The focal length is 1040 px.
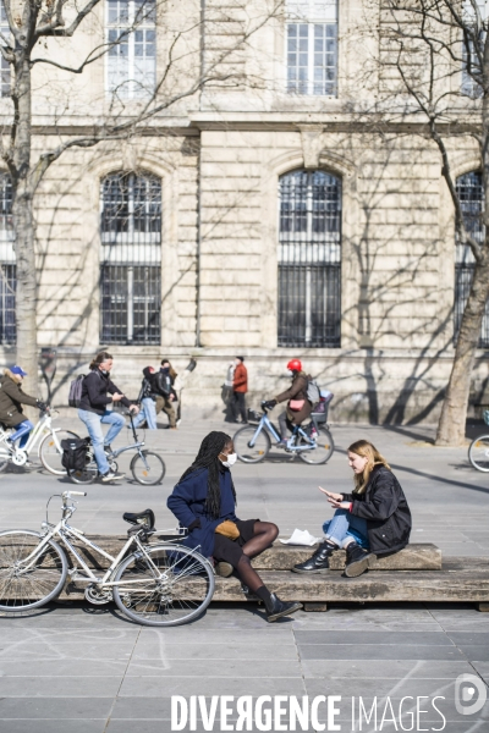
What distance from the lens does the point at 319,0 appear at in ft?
77.7

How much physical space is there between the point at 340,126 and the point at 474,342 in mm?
7118

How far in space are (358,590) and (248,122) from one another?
673 inches

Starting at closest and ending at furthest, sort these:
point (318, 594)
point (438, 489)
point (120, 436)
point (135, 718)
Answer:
point (135, 718) < point (318, 594) < point (438, 489) < point (120, 436)

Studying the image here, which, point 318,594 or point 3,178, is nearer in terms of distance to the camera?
point 318,594

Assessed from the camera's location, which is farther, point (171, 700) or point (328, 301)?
point (328, 301)

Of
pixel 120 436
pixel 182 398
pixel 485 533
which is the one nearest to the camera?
pixel 485 533

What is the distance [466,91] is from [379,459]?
16.8 m

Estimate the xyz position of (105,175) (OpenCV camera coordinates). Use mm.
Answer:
(-3220, -4441, 24141)

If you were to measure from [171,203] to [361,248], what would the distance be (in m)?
4.47

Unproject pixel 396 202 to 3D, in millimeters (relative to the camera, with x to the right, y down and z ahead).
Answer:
(3391, -3663, 23172)

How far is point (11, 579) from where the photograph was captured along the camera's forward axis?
7340 millimetres

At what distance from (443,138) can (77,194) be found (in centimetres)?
837

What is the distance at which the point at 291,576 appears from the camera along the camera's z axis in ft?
25.0

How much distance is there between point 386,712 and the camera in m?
5.47

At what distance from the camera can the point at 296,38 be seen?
78.1 ft

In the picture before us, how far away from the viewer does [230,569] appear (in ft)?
24.7

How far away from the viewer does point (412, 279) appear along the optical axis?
23203 millimetres

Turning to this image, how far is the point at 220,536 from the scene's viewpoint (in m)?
7.49

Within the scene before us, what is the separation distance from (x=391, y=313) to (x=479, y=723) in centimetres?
1831

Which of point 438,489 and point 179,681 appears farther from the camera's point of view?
point 438,489

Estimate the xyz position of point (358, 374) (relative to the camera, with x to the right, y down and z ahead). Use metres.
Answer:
(2.53, 0.18, 23.02)

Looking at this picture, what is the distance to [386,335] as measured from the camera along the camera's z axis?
23.3m
